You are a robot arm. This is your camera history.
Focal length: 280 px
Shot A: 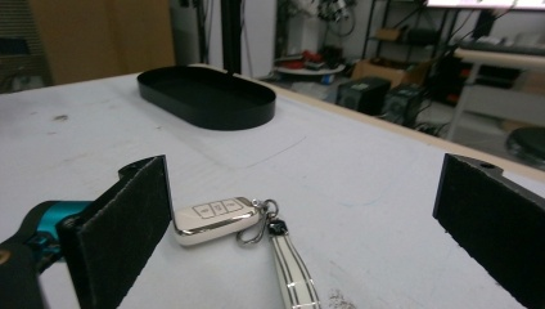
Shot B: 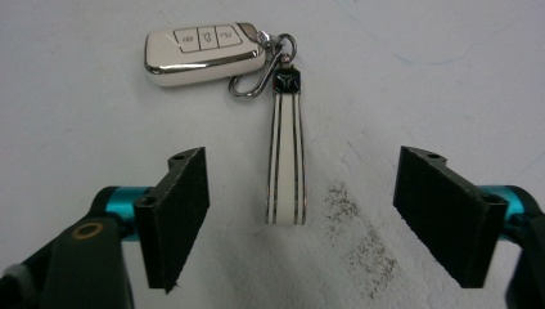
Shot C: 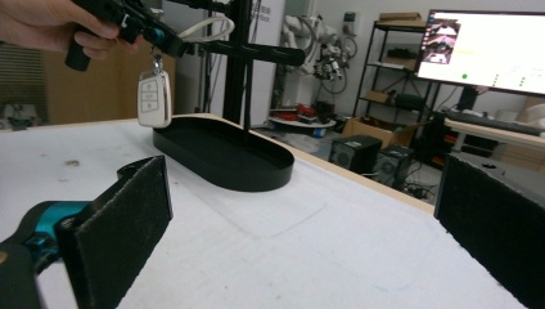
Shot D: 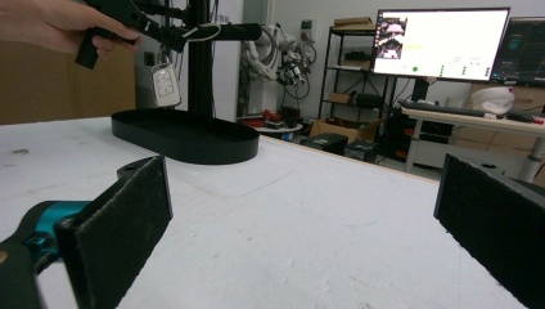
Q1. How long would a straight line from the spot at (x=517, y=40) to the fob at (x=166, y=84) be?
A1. Somewhere around 1.727 m.

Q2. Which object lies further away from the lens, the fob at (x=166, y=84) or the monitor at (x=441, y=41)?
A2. The monitor, it's more distant.

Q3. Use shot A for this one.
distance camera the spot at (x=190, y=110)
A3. 0.402 m from the camera.

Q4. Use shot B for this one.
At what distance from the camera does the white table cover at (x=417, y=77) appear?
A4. Approximately 0.172 m.

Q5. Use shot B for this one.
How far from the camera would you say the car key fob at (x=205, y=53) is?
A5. Maybe 0.152 m.

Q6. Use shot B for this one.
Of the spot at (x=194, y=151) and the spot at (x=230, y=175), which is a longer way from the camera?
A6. Farther: the spot at (x=230, y=175)

